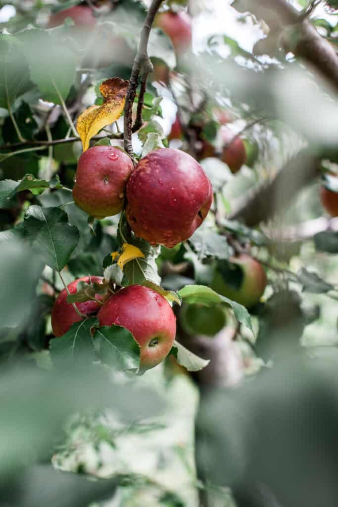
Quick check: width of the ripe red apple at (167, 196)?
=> 70 millimetres.
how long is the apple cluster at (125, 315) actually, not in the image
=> 92 millimetres.
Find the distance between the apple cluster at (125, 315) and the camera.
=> 536 millimetres.
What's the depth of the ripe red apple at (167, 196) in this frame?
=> 531 millimetres.
